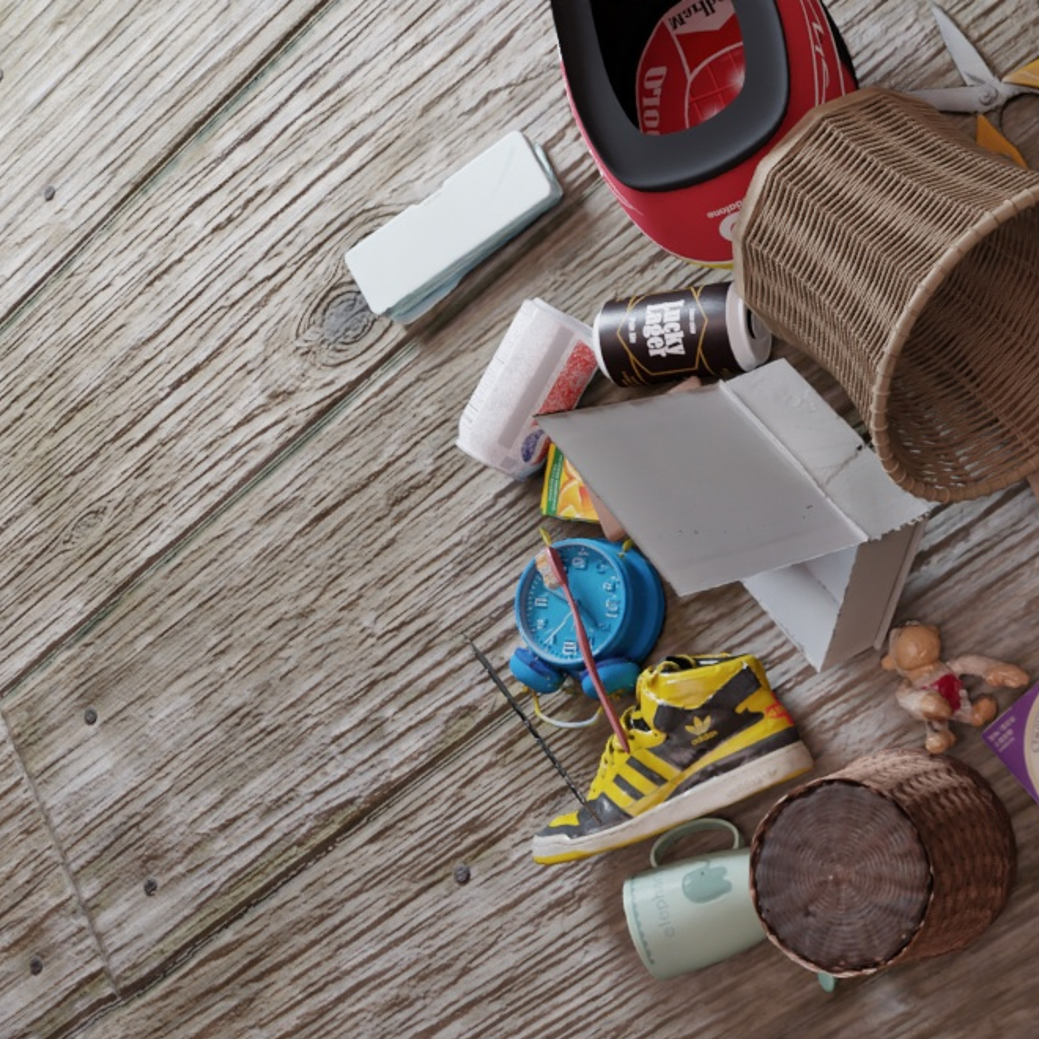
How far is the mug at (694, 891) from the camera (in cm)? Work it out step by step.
Edge pixels: (672, 830), (709, 966)
True span across the line of sight ≈ 10.6 cm
Span in the image = √((709 − 672)² + (966 − 830)²) = 141 px
Focal length ≈ 1440 px
Distance from the camera = focal length × true span ÷ span in the image = 1440 × 10.6 ÷ 141 = 108.3 cm
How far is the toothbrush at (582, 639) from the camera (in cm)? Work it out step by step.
Edge pixels: (541, 530), (627, 751)
True span across the line of sight ≈ 18.0 cm
Span in the image = √((627 − 541)² + (751 − 530)²) = 237 px
Distance from the camera = focal length × true span ÷ span in the image = 1440 × 18.0 ÷ 237 = 109.4 cm
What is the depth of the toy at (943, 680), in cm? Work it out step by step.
Edge pixels: (913, 622), (982, 726)
True span across the line of sight ≈ 9.0 cm
Span in the image = √((982 − 913)² + (726 − 622)²) = 125 px
Distance from the camera = focal length × true span ÷ span in the image = 1440 × 9.0 ÷ 125 = 103.7 cm
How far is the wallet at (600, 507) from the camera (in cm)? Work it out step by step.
Edge pixels: (688, 377), (605, 538)
True span across the line of sight ≈ 14.0 cm
Span in the image = √((688 − 605)² + (538 − 377)²) = 181 px
Distance from the camera = focal length × true span ÷ span in the image = 1440 × 14.0 ÷ 181 = 111.4 cm
